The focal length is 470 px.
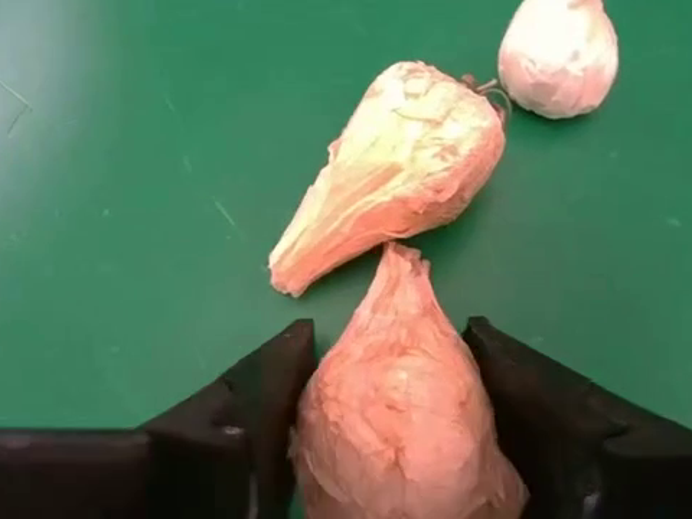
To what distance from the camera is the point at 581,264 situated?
0.12m

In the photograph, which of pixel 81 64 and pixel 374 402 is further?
pixel 81 64

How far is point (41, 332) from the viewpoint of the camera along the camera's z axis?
117 millimetres

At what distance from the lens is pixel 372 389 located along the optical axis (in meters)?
0.08

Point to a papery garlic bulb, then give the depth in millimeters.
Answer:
(398,395), 78 millimeters

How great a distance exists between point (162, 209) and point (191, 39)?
2.56 inches

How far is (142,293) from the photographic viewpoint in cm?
12.1

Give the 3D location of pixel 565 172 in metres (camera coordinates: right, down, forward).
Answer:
(0.059, -0.023, 0.127)

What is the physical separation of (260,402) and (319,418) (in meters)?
0.02

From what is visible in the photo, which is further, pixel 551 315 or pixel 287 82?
pixel 287 82

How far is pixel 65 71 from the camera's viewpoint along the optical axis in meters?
0.15

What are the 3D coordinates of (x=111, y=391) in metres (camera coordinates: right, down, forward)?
(-0.057, 0.032, 0.111)

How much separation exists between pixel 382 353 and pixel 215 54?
119mm

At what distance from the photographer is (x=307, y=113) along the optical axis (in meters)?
0.14

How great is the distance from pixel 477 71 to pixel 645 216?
0.06 meters

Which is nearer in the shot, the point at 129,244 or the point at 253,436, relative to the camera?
the point at 253,436

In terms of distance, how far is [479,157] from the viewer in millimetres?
104

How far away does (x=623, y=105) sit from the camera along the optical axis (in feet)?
0.44
